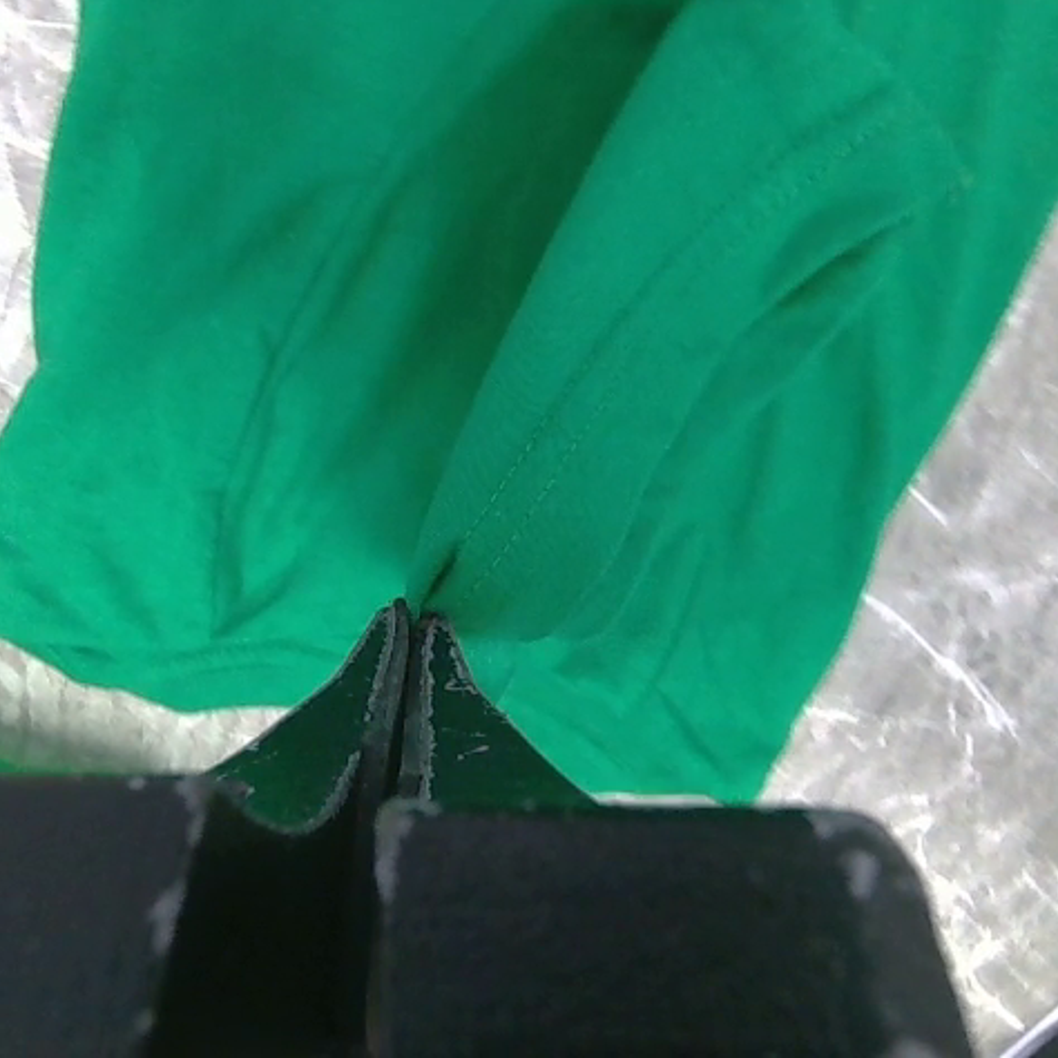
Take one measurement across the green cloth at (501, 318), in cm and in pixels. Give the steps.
True span ~ 22.8 cm
Endpoints: (41, 229), (950, 406)
Span in pixels = sqrt((950 - 41)**2 + (406 - 229)**2) = 926 px
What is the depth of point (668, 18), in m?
0.183
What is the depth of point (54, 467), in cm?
21.5
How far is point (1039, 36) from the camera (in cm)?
18.7
